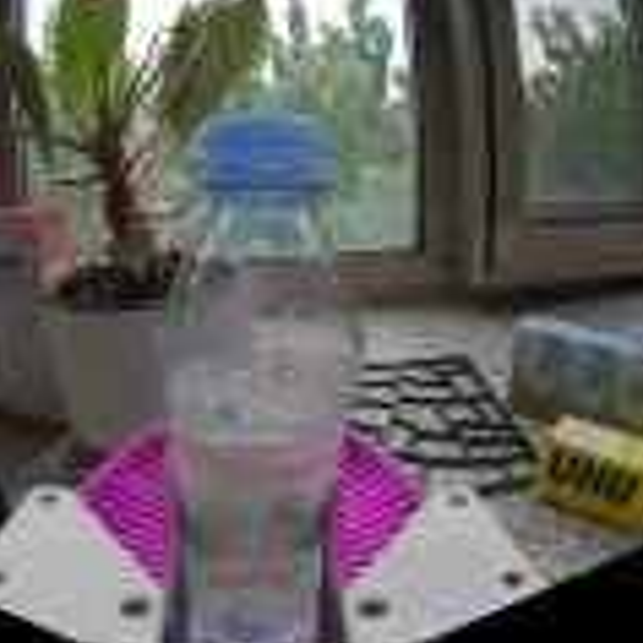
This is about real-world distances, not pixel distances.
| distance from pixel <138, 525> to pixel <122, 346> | 22.0 centimeters |
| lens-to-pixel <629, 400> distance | 34.1 centimeters |
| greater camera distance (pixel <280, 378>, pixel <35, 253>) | Pixel <35, 253> |
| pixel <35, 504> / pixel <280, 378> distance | 6.4 centimeters |
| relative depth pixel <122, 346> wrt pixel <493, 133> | -28.8 centimeters |
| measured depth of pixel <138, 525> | 9.5 centimeters |
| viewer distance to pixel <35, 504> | 8.8 centimeters |
